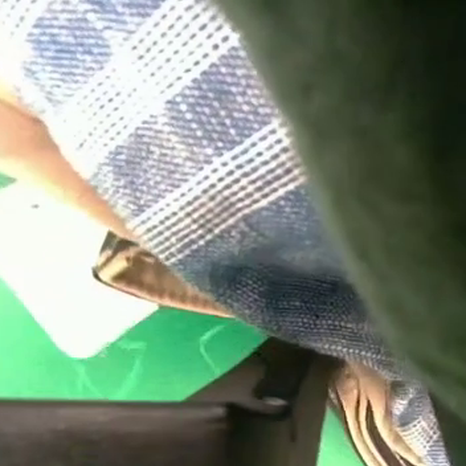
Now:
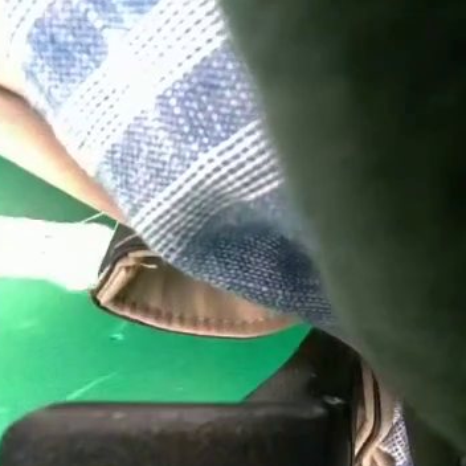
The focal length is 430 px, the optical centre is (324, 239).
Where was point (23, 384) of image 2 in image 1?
[160, 311]
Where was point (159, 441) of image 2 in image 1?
on the gripper
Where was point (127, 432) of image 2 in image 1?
on the gripper
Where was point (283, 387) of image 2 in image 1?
on the gripper
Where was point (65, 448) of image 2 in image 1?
on the gripper
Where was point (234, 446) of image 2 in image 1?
on the gripper
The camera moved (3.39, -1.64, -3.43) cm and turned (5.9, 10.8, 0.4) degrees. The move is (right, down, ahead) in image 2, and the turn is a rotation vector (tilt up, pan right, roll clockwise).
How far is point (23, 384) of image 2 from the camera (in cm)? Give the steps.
Same point in image 1: (160, 311)
Lens distortion: too large to triangulate
Depth by eye ≈ 15.6 cm
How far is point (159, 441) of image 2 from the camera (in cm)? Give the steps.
Same point in image 1: it moves with the camera, so can't triangulate
Depth by eye ≈ 3.6 cm
